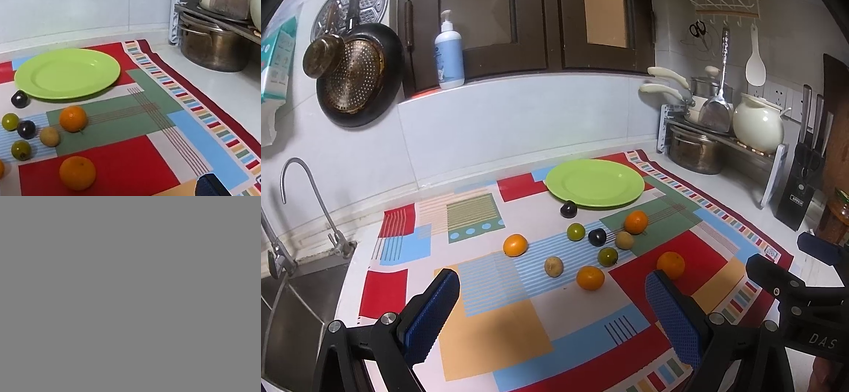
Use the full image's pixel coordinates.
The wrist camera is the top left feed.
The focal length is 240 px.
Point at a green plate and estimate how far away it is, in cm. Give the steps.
Location: (68, 74)
Endpoints: (14, 78), (120, 69)
Size in pixels = sqrt((120 - 14)^2 + (78 - 69)^2) = 106 px
Physical size: about 21.7 cm
Distance = focal length * physical size / size in pixels = 240 * 21.7 / 106 = 49.1 cm
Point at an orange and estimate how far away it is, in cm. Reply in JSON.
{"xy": [77, 173], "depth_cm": 25.1}
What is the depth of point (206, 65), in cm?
52.2
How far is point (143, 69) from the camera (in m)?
0.52
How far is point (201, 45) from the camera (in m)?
0.51
